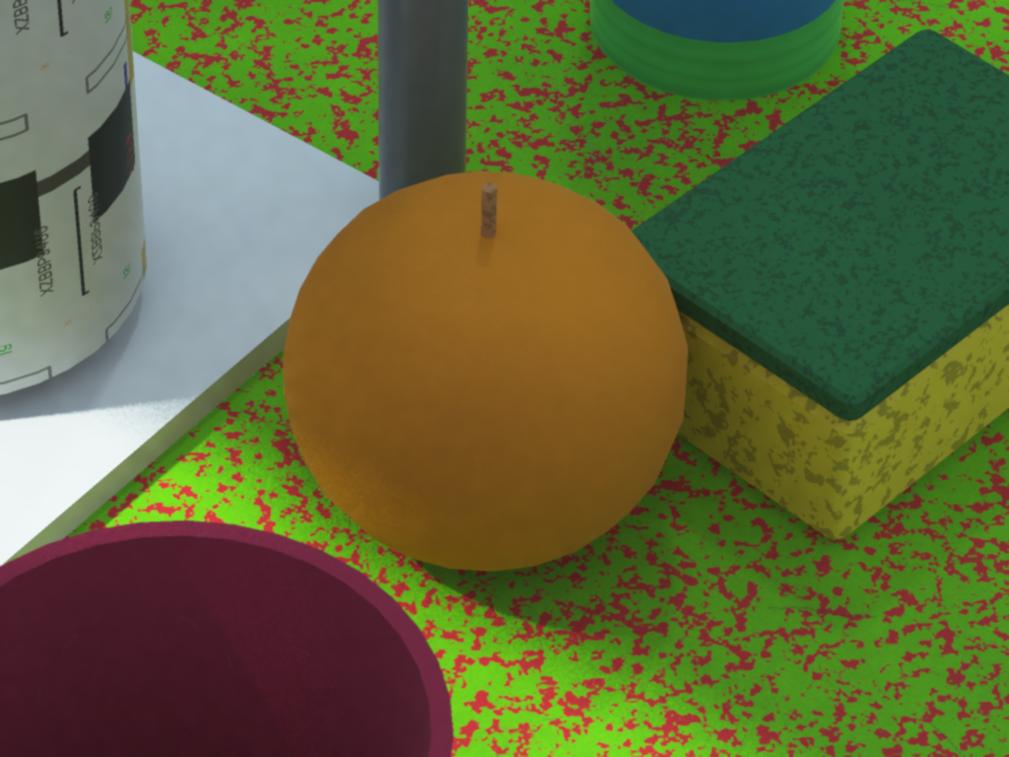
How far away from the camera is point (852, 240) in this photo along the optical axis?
26.04 inches

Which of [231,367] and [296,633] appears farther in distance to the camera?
[231,367]

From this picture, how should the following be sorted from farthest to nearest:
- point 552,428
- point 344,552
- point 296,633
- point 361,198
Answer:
point 361,198 → point 344,552 → point 552,428 → point 296,633

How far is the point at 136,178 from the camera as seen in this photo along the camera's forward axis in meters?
0.67

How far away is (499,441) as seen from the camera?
61.1 cm

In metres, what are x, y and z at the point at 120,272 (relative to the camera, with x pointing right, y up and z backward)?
(-0.068, 0.019, -0.670)

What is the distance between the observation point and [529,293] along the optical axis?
0.61m

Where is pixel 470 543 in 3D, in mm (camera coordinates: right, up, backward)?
(-6, -27, -625)

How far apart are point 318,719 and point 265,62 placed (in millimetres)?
232

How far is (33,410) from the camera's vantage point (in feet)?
2.20

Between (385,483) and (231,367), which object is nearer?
(385,483)

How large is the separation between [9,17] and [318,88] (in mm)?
142

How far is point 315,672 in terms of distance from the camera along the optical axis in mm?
543

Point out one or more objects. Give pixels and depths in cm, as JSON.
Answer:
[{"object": "sponge", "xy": [850, 286], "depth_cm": 65.3}]

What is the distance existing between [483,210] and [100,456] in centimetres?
9.2

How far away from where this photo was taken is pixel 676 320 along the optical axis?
2.081ft

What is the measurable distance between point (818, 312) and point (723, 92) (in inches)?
4.12

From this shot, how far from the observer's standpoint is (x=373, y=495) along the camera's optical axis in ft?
2.04
